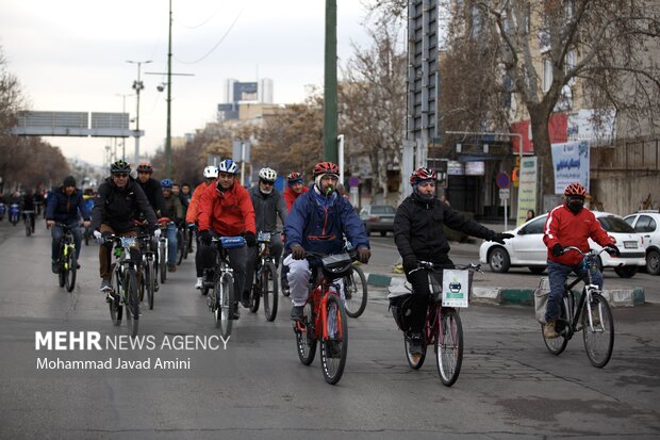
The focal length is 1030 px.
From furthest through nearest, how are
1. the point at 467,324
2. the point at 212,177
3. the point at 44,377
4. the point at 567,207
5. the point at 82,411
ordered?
1. the point at 212,177
2. the point at 467,324
3. the point at 567,207
4. the point at 44,377
5. the point at 82,411

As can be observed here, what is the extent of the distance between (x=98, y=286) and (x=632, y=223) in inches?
588

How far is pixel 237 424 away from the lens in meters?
6.72

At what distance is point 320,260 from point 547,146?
2708 centimetres

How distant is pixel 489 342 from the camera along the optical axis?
453 inches

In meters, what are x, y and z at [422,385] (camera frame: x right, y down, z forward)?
(0.76, 1.37, 8.51)

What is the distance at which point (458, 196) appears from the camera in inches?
2544

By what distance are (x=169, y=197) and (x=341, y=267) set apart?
12.3m

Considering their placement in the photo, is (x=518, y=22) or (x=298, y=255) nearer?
(x=298, y=255)

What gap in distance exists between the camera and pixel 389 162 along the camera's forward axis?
64.0 metres

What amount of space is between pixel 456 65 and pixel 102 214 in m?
26.9

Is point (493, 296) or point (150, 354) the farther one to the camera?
point (493, 296)

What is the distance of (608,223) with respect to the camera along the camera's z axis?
2388cm

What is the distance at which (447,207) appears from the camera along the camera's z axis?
9281 mm

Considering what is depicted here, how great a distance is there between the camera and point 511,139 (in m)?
54.0

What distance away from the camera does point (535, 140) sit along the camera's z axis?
34.6 m

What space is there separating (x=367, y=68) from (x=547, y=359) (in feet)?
154

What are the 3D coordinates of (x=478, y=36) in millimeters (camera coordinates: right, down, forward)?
(4664, -5751, 32250)

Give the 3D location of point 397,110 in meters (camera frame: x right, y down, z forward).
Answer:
(3.64, -5.91, 55.34)

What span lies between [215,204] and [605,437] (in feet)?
19.6

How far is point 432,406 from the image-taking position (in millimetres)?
7570

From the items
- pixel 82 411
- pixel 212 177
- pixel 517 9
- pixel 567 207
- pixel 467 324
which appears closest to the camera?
pixel 82 411
